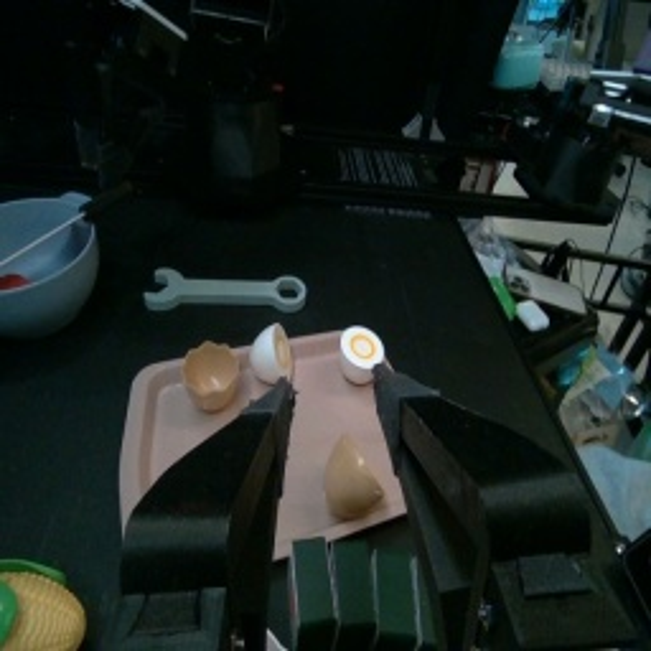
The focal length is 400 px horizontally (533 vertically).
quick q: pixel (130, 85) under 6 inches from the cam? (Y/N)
N.
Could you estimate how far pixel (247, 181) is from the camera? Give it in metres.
0.546 metres.
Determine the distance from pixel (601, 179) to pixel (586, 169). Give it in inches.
1.0 inches.
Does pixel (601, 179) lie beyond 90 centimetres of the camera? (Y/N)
N.
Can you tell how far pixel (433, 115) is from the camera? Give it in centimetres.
76.8 centimetres.
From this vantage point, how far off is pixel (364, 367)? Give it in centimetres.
37.4 centimetres.
